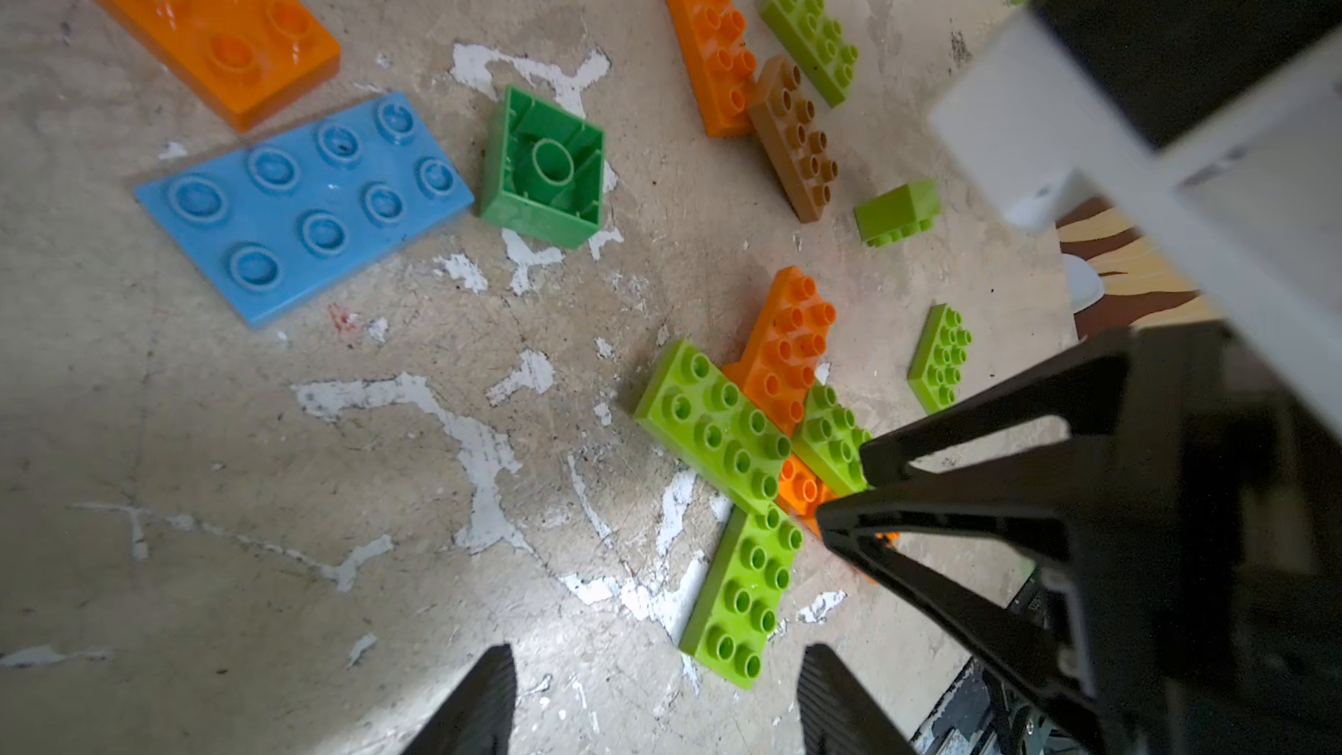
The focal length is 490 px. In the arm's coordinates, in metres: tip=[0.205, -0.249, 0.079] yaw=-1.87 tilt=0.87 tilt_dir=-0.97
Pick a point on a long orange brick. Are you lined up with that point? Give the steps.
Long orange brick: at (217, 18)
Going straight down, the gripper lands at: (529, 607)
Offset right in the image: about -0.085 m
Offset up in the image: about 0.132 m
Image right, in the arm's axes = (cos(yaw), sin(yaw)) = (cos(-1.87), sin(-1.87)) = (-0.295, -0.956)
Image up, in the arm's axes = (-sin(yaw), cos(yaw)) = (0.956, -0.295)
Move = offset right * image right + offset up * image up = -0.085 * (-0.295, -0.956) + 0.132 * (0.956, -0.295) = (0.151, 0.042) m
New position = tip + move = (0.205, -0.249) + (0.151, 0.042) = (0.356, -0.207) m
Distance to move = sqrt(0.151^2 + 0.042^2) = 0.157 m
Lined up (within 0.02 m)? 0.157 >= 0.02, so no
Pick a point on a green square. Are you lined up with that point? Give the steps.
Green square: at (545, 165)
Going straight down, the gripper lands at: (529, 607)
Offset right in the image: about -0.008 m (measured parallel to the ground, though from here the point appears right of the landing spot)
Offset up in the image: about 0.124 m
Image right, in the arm's axes = (cos(yaw), sin(yaw)) = (cos(-1.87), sin(-1.87)) = (-0.295, -0.956)
Image up, in the arm's axes = (-sin(yaw), cos(yaw)) = (0.956, -0.295)
Move = offset right * image right + offset up * image up = -0.008 * (-0.295, -0.956) + 0.124 * (0.956, -0.295) = (0.121, -0.029) m
New position = tip + move = (0.205, -0.249) + (0.121, -0.029) = (0.326, -0.278) m
Distance to move = sqrt(0.121^2 + (-0.029)^2) = 0.124 m
Lined up (within 0.02 m)? 0.124 >= 0.02, so no
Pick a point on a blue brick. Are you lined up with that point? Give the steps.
Blue brick: at (280, 217)
Going straight down, the gripper lands at: (529, 607)
Offset right in the image: about -0.069 m
Offset up in the image: about 0.092 m
Image right, in the arm's axes = (cos(yaw), sin(yaw)) = (cos(-1.87), sin(-1.87)) = (-0.295, -0.956)
Image up, in the arm's axes = (-sin(yaw), cos(yaw)) = (0.956, -0.295)
Move = offset right * image right + offset up * image up = -0.069 * (-0.295, -0.956) + 0.092 * (0.956, -0.295) = (0.108, 0.039) m
New position = tip + move = (0.205, -0.249) + (0.108, 0.039) = (0.313, -0.210) m
Distance to move = sqrt(0.108^2 + 0.039^2) = 0.115 m
Lined up (within 0.02 m)? 0.115 >= 0.02, so no
